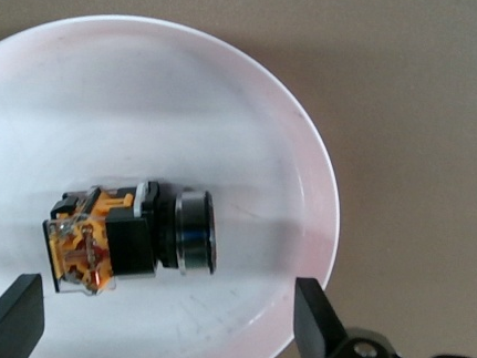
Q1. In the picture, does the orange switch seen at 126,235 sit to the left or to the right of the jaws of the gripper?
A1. left

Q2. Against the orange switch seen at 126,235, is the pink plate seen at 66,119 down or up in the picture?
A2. up

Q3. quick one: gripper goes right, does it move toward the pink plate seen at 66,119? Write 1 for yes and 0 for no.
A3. 0

